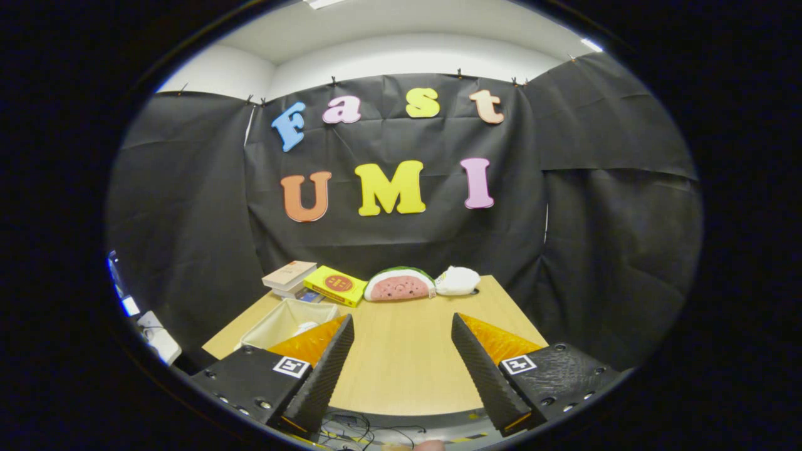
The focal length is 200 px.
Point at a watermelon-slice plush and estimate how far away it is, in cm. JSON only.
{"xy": [402, 282], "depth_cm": 79.5}
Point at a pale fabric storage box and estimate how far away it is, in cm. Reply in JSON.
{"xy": [293, 312], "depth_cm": 53.4}
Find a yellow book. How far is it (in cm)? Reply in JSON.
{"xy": [327, 280], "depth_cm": 81.1}
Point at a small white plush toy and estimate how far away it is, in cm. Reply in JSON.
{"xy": [458, 280], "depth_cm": 78.0}
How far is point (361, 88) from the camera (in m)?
0.96
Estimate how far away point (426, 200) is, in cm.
105.7
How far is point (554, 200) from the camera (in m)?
0.93
